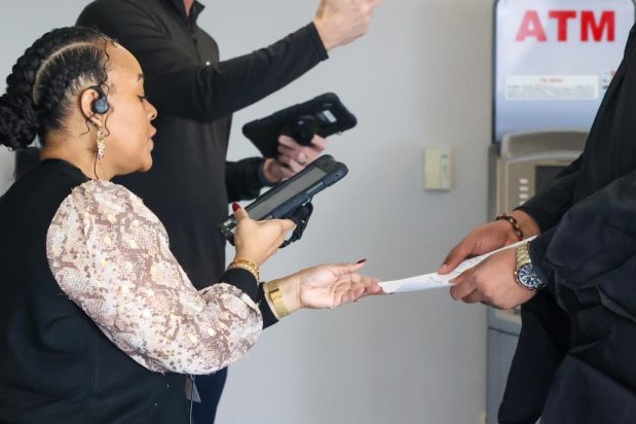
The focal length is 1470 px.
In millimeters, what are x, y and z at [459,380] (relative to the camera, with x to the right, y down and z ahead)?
(463, 550, 4811)

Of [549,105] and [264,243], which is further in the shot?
[549,105]

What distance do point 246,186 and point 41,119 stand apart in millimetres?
1174

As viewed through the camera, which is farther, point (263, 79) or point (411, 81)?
point (411, 81)

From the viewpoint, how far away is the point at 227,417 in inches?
192

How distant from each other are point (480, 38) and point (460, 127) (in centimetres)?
29

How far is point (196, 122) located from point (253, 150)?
171 centimetres

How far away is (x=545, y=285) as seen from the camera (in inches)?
95.9

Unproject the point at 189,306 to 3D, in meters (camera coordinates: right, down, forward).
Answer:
(-0.20, 0.15, 2.26)

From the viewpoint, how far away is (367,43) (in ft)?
15.7

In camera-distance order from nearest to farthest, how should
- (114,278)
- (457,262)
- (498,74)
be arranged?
1. (114,278)
2. (457,262)
3. (498,74)

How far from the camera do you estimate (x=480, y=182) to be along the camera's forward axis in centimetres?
476

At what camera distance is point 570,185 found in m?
2.78

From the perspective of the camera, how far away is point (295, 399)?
4.85m

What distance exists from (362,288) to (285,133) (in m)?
0.89

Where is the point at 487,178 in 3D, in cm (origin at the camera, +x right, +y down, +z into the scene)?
(54, -11, 475)

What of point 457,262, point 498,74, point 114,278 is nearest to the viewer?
point 114,278

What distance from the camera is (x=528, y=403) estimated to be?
8.43 feet

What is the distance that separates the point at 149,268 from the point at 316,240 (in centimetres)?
262

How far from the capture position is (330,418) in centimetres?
484

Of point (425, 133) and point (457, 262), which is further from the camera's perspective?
point (425, 133)

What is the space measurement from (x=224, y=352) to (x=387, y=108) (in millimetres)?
2591

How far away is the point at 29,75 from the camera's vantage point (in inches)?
94.1
